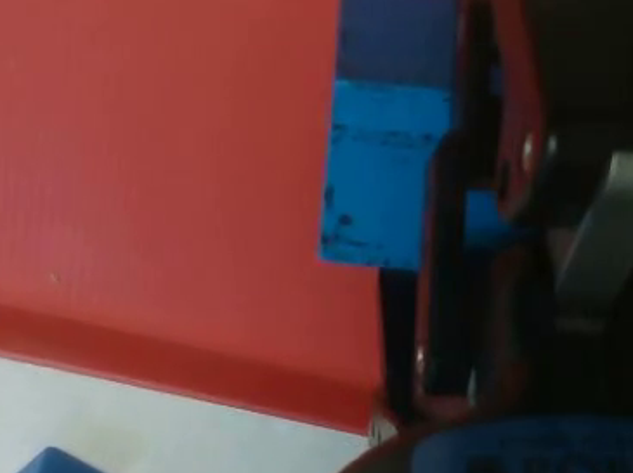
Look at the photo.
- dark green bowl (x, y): not in frame
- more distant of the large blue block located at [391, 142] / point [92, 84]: point [92, 84]
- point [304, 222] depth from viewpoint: 30.2 centimetres
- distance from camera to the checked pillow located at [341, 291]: not in this picture
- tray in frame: true
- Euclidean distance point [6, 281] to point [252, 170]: 9.0 centimetres
